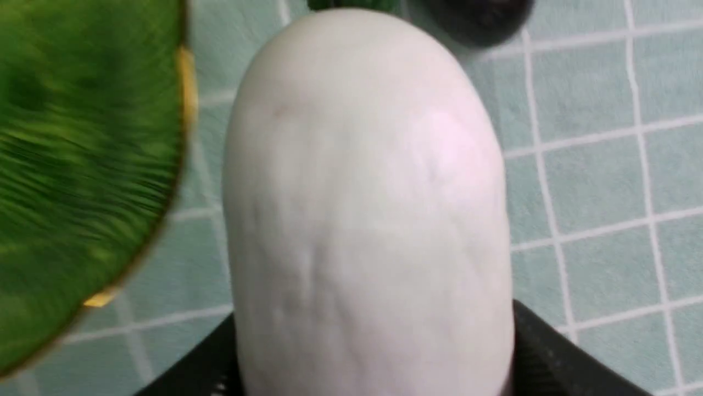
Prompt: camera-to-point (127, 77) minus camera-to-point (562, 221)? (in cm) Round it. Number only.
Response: -4

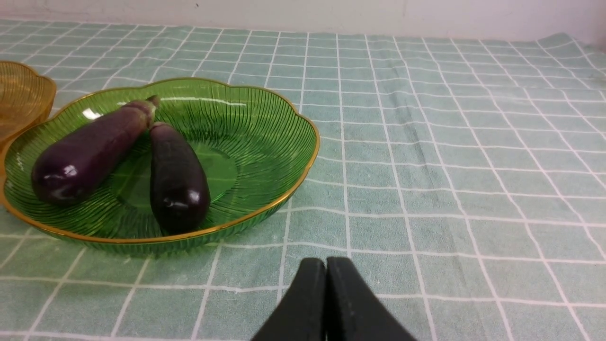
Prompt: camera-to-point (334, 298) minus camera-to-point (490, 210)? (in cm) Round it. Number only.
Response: -26

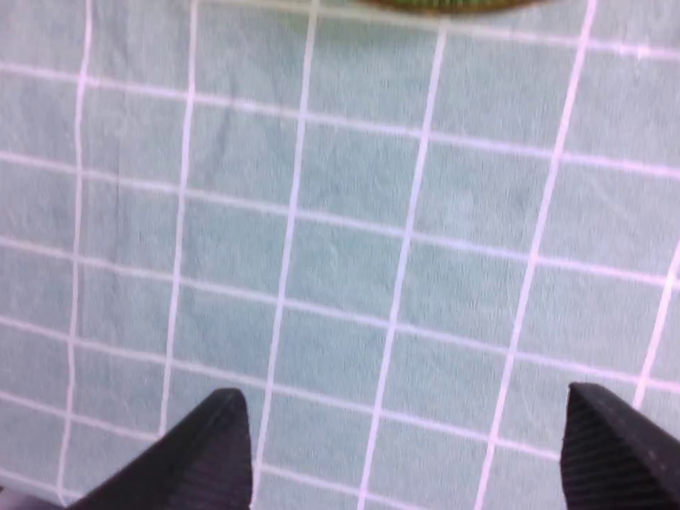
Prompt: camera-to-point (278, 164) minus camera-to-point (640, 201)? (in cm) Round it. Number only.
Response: 4

